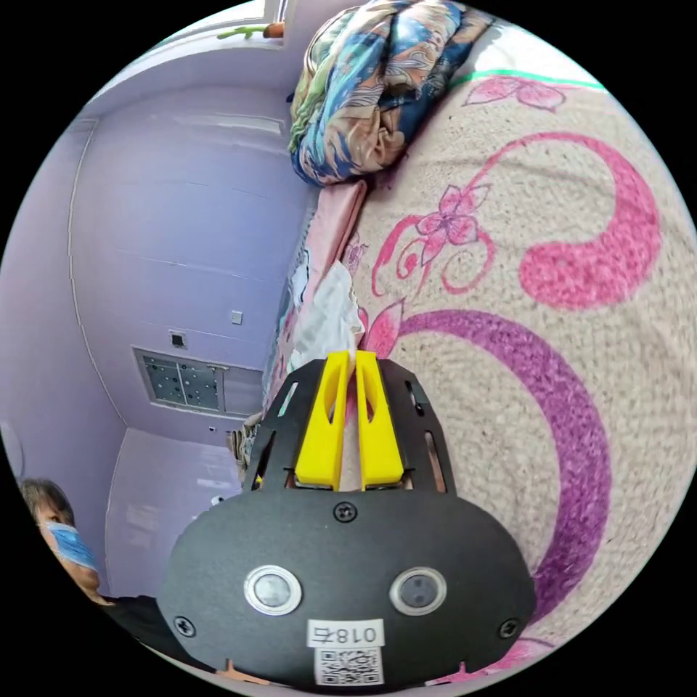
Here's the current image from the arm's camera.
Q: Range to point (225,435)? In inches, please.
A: 94.7 inches
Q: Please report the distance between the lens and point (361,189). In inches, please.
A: 9.1 inches
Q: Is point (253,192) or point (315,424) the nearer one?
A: Point (315,424)
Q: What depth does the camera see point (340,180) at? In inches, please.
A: 12.0 inches
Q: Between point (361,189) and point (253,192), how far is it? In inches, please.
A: 46.9 inches
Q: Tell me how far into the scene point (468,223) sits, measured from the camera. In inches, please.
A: 3.7 inches
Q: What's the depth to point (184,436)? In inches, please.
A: 87.7 inches
